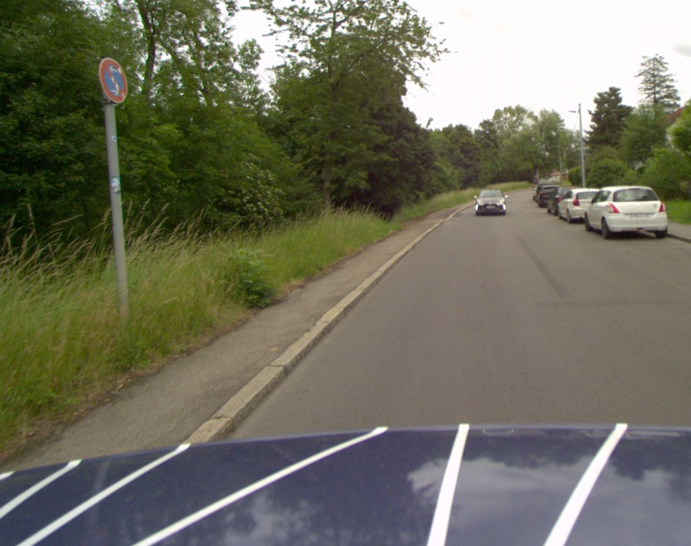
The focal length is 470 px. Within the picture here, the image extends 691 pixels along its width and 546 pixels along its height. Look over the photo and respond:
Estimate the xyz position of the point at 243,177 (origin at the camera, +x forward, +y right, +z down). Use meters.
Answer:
(18.81, -3.59, -3.65)

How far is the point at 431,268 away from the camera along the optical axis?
966cm

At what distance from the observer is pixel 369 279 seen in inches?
341

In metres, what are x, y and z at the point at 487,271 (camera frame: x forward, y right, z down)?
(8.57, 2.71, 0.03)

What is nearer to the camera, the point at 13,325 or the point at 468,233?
the point at 13,325

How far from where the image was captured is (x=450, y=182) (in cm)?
5073

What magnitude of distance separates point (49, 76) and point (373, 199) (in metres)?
24.0

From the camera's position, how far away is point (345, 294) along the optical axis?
7.62m

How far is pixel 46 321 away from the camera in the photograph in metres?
4.43

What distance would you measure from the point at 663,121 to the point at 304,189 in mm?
46902

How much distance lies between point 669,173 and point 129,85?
22366 millimetres

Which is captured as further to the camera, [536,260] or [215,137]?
[215,137]

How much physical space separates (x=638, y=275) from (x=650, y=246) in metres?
3.79

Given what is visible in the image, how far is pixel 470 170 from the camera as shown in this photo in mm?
62096

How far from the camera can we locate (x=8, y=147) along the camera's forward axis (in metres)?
10.6

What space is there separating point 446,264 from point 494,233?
5914 millimetres

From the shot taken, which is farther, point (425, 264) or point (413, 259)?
point (413, 259)

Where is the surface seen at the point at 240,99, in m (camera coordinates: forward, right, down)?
(34.77, -7.12, -12.43)

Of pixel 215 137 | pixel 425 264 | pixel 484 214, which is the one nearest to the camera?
pixel 425 264

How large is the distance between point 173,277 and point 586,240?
1047 centimetres

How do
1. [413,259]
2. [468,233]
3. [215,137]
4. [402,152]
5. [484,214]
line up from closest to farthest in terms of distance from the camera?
[413,259] → [468,233] → [215,137] → [484,214] → [402,152]

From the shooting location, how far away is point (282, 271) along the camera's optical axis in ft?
27.5

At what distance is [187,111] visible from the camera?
17.1 m
